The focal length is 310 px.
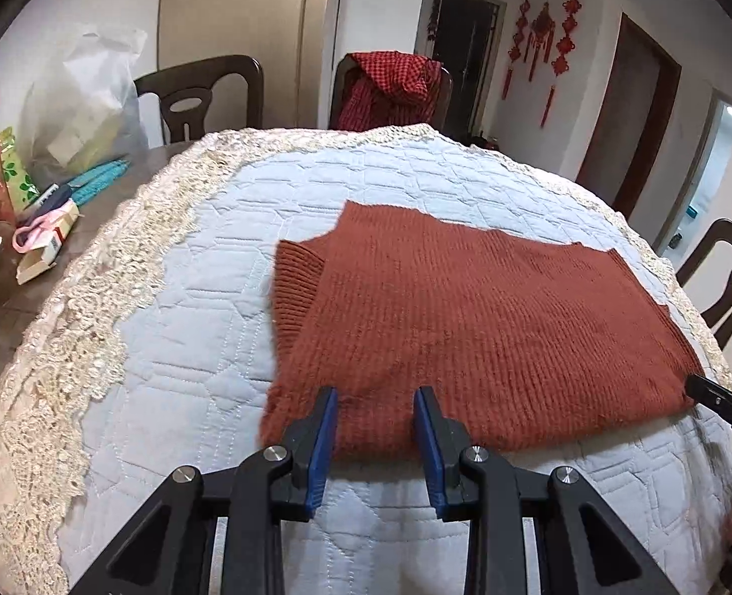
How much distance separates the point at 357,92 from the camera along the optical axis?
0.868 meters

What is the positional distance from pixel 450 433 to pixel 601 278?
0.264m

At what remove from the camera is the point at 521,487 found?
0.064 metres

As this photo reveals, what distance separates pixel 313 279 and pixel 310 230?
0.087 meters

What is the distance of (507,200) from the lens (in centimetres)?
35.3

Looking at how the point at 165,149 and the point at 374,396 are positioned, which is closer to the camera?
the point at 374,396

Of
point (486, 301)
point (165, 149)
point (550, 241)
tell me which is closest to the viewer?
point (486, 301)

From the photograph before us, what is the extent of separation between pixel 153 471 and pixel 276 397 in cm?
7.7

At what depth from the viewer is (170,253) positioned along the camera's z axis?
0.216m

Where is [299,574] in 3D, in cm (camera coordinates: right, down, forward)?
(-2.8, 10.9, 8.4)

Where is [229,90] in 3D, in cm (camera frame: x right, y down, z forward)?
(-34.4, -52.4, 59.1)

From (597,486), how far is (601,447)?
0.027m

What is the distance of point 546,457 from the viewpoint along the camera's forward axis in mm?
127

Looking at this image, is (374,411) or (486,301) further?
(486,301)

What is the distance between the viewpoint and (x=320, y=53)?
77.1 centimetres

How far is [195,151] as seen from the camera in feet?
1.382

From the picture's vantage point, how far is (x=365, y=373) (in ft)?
0.452

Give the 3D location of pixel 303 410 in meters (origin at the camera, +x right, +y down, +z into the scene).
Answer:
(-0.026, 0.047, 0.121)

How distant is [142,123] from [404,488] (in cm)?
83.6

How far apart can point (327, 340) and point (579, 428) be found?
5.64 inches

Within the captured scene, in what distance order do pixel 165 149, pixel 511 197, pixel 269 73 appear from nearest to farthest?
1. pixel 511 197
2. pixel 165 149
3. pixel 269 73

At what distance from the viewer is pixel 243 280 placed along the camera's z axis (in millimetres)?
201

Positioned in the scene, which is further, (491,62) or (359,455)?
(491,62)
